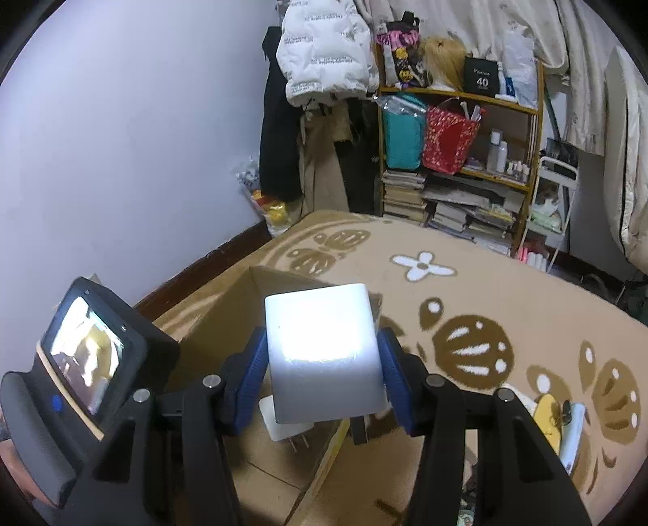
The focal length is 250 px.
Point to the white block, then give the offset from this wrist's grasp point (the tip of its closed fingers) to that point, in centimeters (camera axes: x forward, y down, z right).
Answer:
[324, 356], offset (-2.7, 0.1, -0.1)

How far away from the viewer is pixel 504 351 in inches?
9.98

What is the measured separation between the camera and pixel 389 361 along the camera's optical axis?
0.298 feet

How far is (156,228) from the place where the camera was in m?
0.92

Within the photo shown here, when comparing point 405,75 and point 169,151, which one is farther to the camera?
point 169,151

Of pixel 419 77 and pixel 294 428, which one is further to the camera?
pixel 419 77

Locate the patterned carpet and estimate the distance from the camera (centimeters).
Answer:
[466,308], 31.9 centimeters

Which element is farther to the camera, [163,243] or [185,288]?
[185,288]

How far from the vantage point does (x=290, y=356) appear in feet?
0.34

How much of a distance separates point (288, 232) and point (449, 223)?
0.81 metres

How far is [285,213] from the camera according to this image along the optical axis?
3.903 ft

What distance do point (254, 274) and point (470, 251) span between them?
40.4 centimetres

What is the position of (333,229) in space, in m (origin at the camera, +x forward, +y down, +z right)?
(0.566, -0.089, 0.021)

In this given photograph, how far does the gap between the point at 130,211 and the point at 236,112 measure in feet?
2.20

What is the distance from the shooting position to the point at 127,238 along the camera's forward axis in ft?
2.68

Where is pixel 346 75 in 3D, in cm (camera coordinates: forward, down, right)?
(63.0, -62.8, 7.4)

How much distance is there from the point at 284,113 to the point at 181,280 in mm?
903

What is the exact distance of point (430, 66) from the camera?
0.72 metres

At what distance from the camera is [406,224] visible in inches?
21.46
